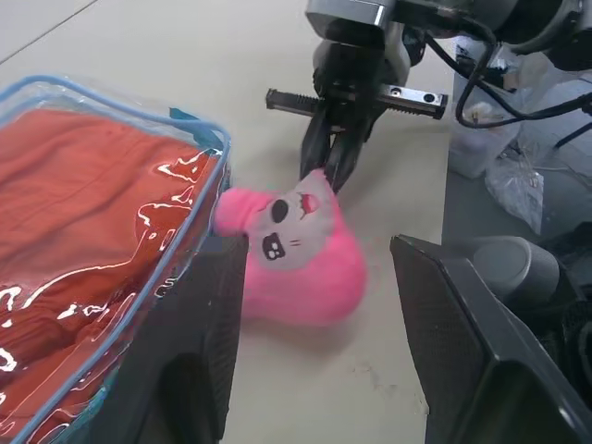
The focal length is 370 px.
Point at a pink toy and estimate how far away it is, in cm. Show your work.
Position in the image: (305, 277)
Edges: (273, 195), (315, 324)
Apparent size = √((315 − 273)² + (324 − 195)²) = 136 px
True size ≈ 7.8 cm
Depth = focal length × true size ÷ apparent size = 370 × 7.8 ÷ 136 = 21.2 cm
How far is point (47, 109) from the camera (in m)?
0.287
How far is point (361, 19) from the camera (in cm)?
18.6
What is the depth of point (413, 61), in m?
0.264
